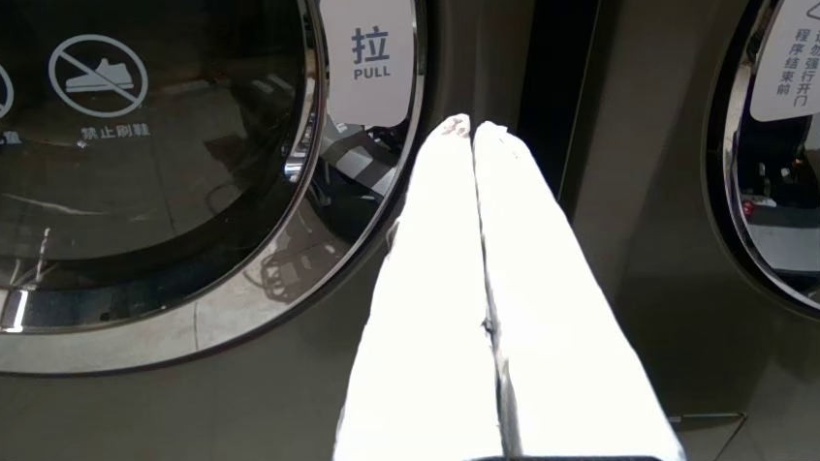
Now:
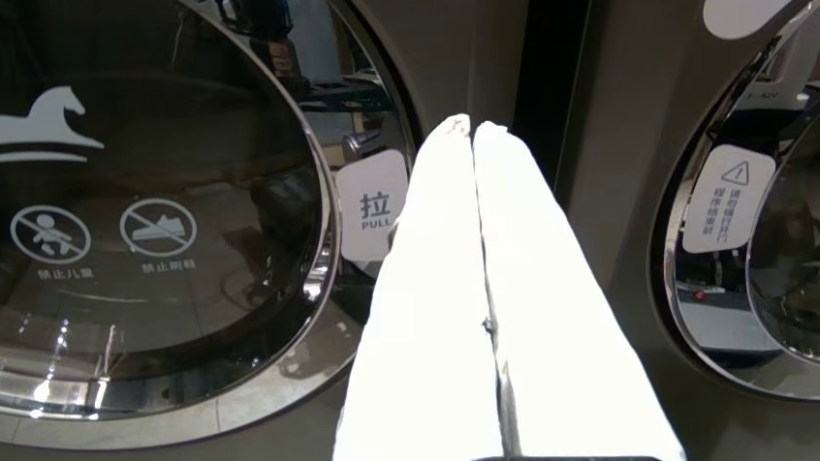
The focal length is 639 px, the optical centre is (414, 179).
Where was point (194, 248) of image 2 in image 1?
[145, 108]
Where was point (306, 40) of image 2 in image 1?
out of view
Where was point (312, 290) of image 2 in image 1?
[294, 169]
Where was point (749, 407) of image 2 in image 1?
[806, 335]
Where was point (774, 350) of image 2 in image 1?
out of view
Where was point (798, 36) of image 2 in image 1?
out of view
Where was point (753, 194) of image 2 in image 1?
out of view
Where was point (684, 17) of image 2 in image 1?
out of view
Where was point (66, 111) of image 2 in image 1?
out of view
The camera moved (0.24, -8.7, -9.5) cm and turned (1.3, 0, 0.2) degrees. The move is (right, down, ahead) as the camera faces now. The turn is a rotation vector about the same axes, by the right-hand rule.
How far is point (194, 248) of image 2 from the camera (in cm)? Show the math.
Match in image 1: (145, 108)
Lens distortion: small
With the camera's turn undone = (145, 108) rotated by (-1.3, 0, -0.2) degrees = (145, 124)
Shift in y = 124 - 248 = -124 px
Pixels from centre = 124 - 179 = -55 px
Depth = (focal length * move down - pixels from centre * move ahead) / shift = (639 * (-8.7) - (-55) * (-9.5)) / (-124) = (-5559.3 - 522.5) / (-124) = -6081.8 / (-124) = 49.0 cm
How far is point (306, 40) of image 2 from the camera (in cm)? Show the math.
Match in image 1: out of view, so can't triangulate
Depth by eye ≈ 38.6 cm
